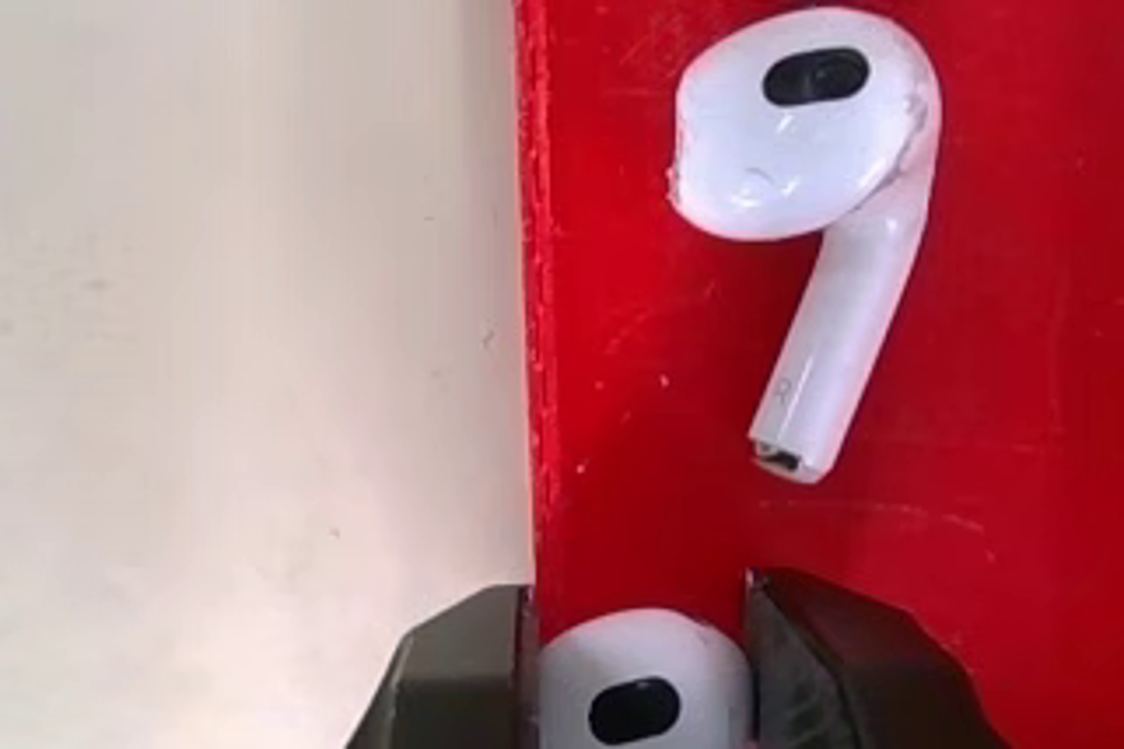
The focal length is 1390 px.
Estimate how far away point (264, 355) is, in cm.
11.5
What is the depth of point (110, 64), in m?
0.111
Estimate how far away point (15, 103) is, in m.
0.112
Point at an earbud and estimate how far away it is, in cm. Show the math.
Location: (814, 110)
Edge pixels: (789, 477), (813, 12)
Span in the image = √((813 - 789)² + (477 - 12)²) = 466 px
Physical span ≈ 3.4 cm
Depth = focal length · physical span / span in the image = 1390 · 3.4 / 466 = 10.1 cm
